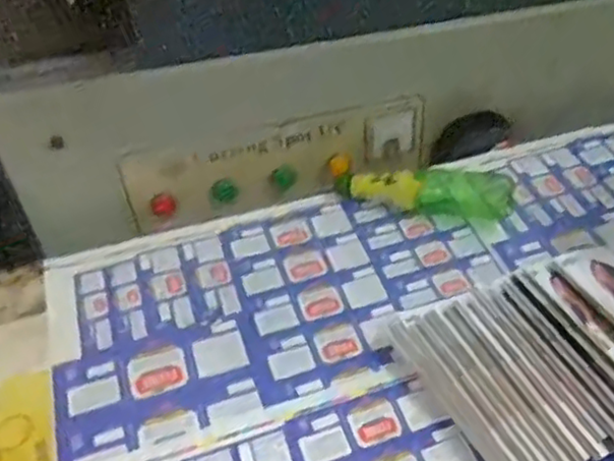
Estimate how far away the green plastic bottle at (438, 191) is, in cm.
82.6
